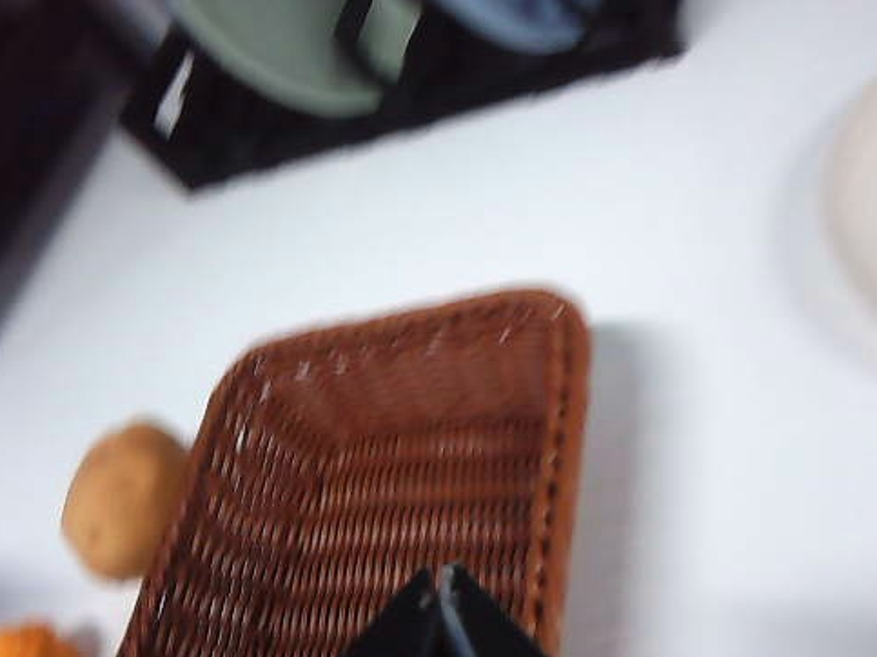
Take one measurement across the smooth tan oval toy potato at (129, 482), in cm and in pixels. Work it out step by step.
True span: about 8.2 cm
Edges: (89, 569), (155, 427)
Span in the image = sqrt((155 - 89)^2 + (569 - 427)^2) = 157 px
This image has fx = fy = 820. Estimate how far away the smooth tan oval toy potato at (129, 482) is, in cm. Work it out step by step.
Distance from the camera = focal length * true span / span in the image = 820 * 8.2 / 157 = 42.8 cm
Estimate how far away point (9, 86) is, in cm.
72.1
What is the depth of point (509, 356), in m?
0.35
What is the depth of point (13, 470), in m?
0.59
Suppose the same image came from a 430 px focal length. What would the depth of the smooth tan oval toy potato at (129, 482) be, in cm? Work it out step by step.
Distance from the camera = focal length * true span / span in the image = 430 * 8.2 / 157 = 22.5 cm
